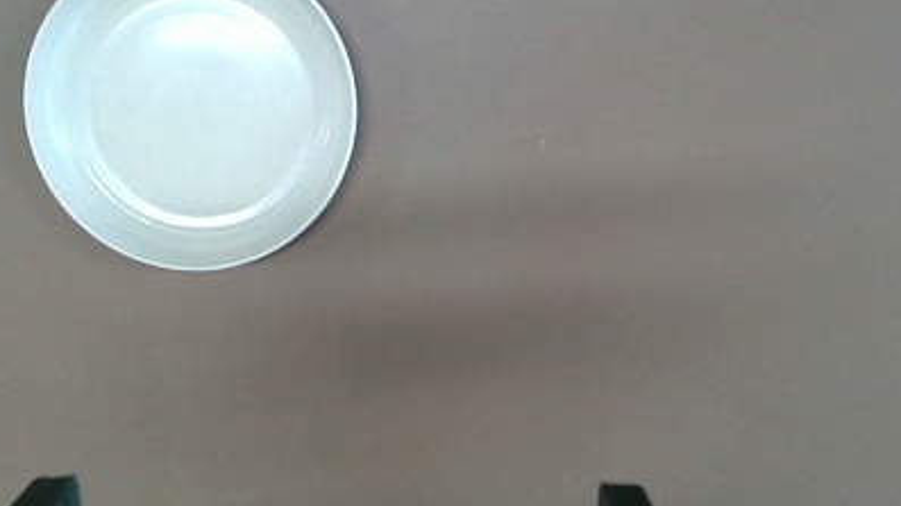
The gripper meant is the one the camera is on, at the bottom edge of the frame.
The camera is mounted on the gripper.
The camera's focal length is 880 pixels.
Question: Which direction, left or right, aligns the end effector with the beige plate at pixel [191, 105]?
Answer: left

Question: how far do I still have to push forward to be even with the beige plate at pixel [191, 105]
(Unit: meters)
Answer: 0.388

Question: From the gripper's perspective, how far above or below its aim is the beige plate at pixel [191, 105]? (Unit: meters) Count down as positive.
Answer: -0.063

